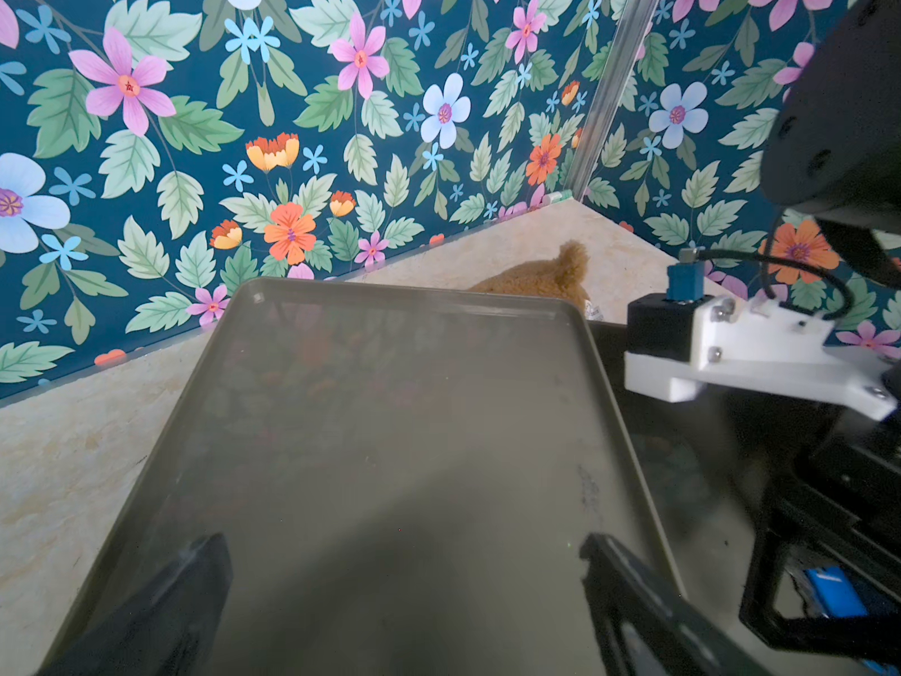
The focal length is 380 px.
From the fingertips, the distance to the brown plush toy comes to 12.4 in.
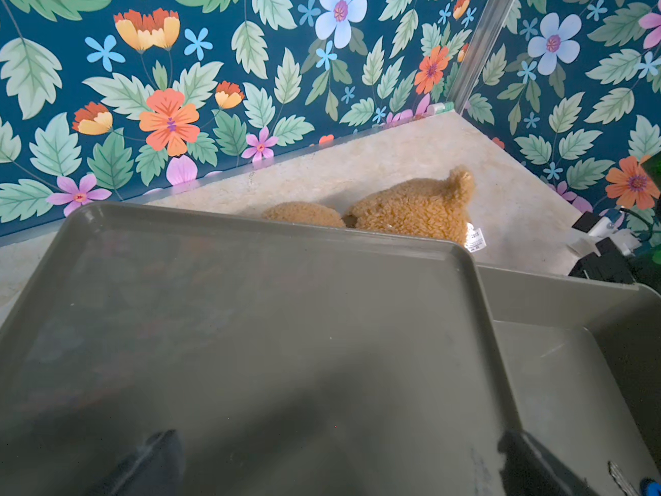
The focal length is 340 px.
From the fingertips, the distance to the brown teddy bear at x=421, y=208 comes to 10.3 in.
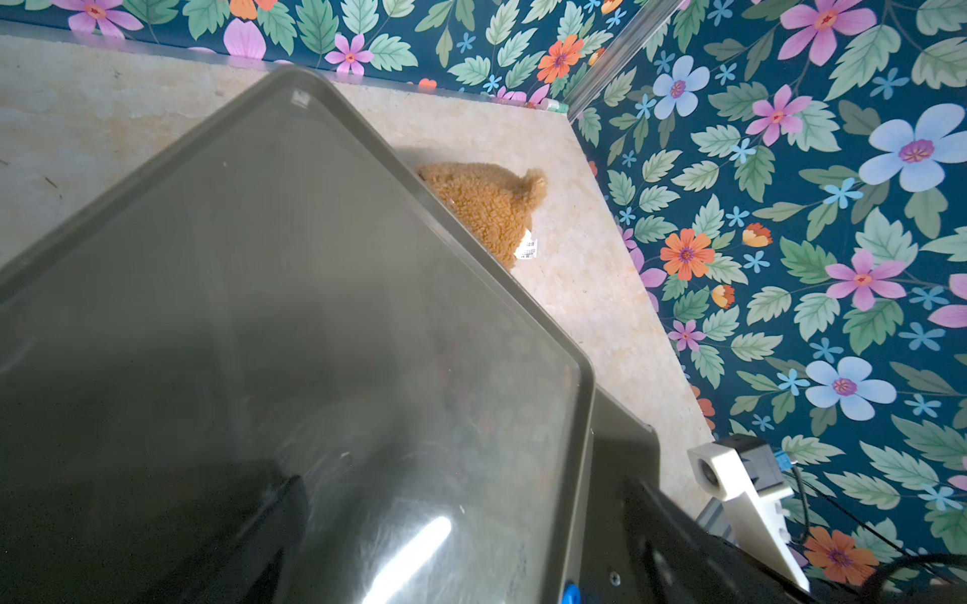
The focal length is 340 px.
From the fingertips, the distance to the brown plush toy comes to 9.9 in.
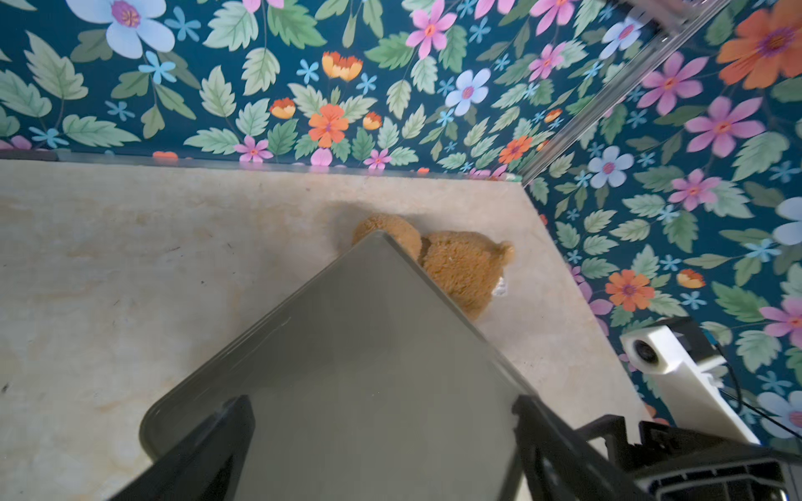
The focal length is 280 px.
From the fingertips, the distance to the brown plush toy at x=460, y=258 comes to 12.8 in.
